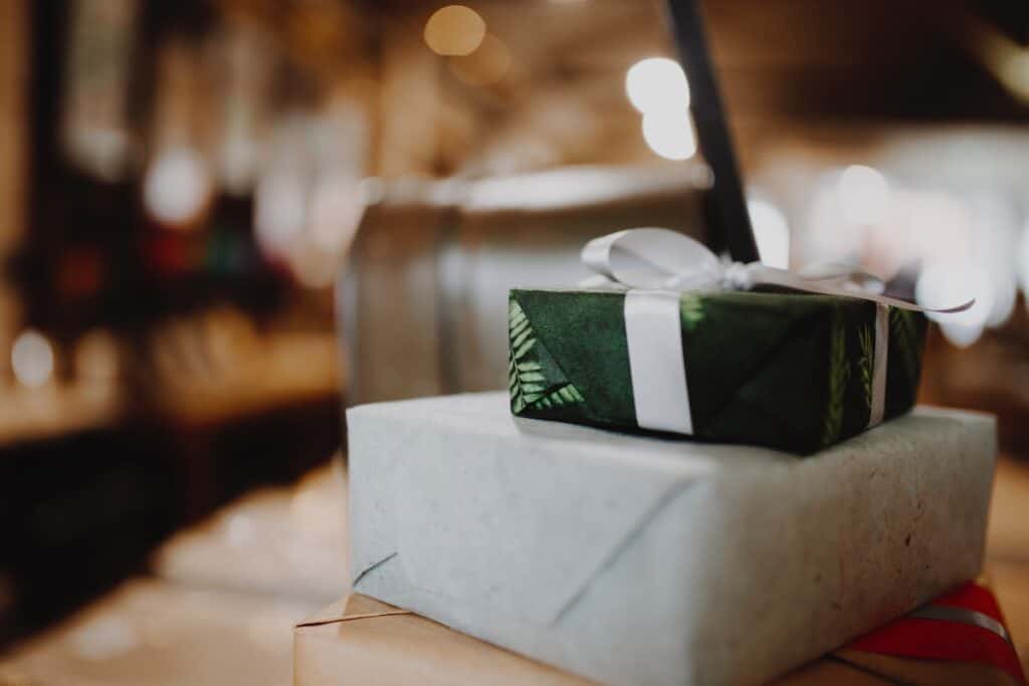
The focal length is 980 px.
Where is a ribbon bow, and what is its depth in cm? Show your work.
Pixel: (703, 271)
Edge pixels: (581, 284), (967, 308)
Apparent size = √((967 - 581)² + (308 - 284)²) = 387 px
True size ≈ 16.0 cm
Distance = focal length × true size / apparent size = 980 × 16.0 / 387 = 40.5 cm
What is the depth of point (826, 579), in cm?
36.3
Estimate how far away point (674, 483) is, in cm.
32.9
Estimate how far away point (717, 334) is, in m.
0.355
